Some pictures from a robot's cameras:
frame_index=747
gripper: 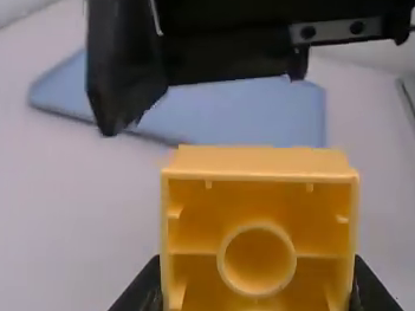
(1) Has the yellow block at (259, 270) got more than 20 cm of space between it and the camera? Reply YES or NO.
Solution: NO
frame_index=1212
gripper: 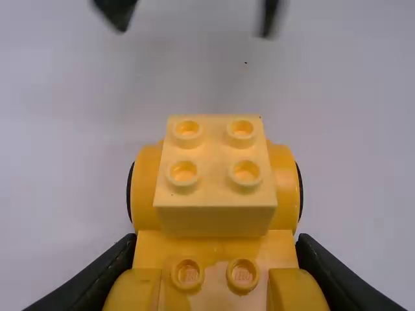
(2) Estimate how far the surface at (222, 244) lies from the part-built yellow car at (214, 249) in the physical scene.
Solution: 0.3 cm
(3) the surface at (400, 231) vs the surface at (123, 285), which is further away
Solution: The surface at (400, 231)
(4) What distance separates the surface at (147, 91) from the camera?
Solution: 15.7 cm
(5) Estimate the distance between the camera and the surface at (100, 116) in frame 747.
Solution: 10.9 cm
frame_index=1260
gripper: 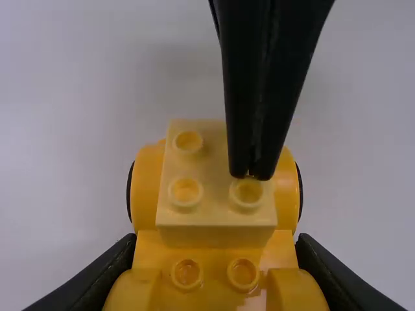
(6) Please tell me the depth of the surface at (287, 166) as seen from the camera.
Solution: 8.4 cm
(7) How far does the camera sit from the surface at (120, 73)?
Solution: 16.1 cm
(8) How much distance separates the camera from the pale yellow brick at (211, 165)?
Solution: 7.2 cm
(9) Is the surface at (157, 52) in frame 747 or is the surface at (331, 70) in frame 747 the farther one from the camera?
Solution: The surface at (331, 70) in frame 747
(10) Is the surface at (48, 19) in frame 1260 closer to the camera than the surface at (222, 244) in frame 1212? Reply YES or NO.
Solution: NO
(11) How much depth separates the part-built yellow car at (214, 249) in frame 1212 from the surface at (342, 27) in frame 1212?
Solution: 11.5 cm
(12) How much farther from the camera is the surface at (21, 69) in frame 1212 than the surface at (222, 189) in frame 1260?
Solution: 9.6 cm
